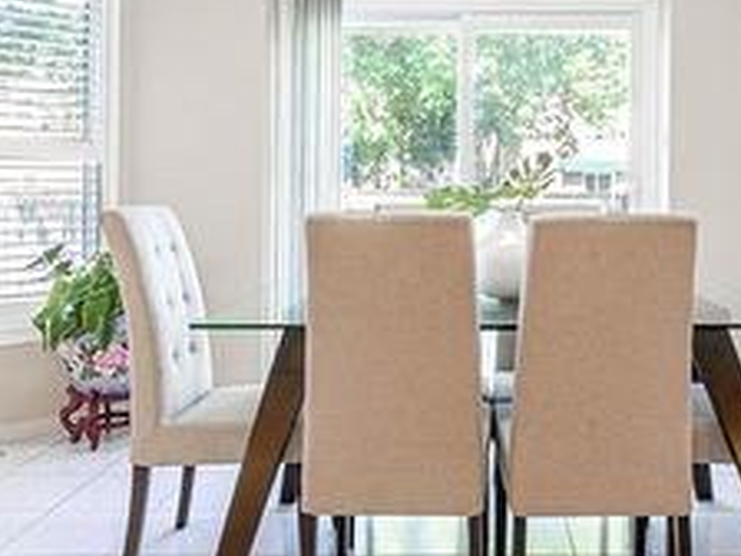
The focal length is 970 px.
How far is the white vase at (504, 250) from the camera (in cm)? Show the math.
Endpoints: (501, 211), (501, 301)
True size ≈ 25.4 cm
Apparent size = 301 - 211 = 90 px
Depth = focal length · true size / apparent size = 970 · 25.4 / 90 = 273.8 cm
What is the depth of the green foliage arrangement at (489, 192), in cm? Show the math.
Endpoints: (427, 208), (555, 167)
True size ≈ 39.6 cm
Apparent size = √((555 - 427)² + (208 - 167)²) = 134 px
Depth = focal length · true size / apparent size = 970 · 39.6 / 134 = 286.7 cm
